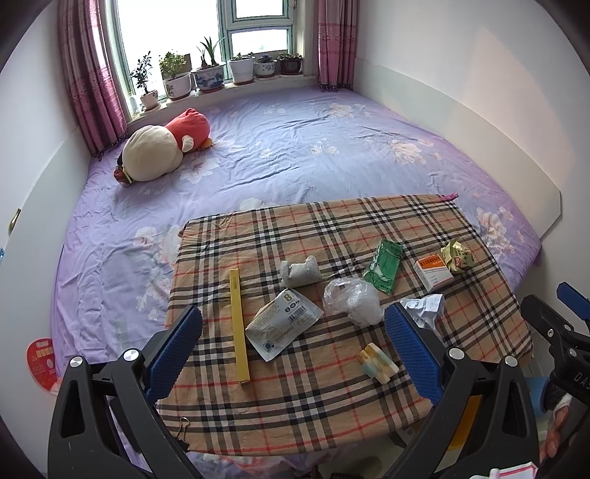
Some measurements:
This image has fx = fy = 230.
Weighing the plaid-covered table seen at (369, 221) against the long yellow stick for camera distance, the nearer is the long yellow stick.
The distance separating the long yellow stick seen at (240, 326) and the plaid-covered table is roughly 27.6 centimeters.
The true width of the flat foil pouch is 5.4 centimeters.
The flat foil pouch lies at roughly 25.6 centimeters from the camera.
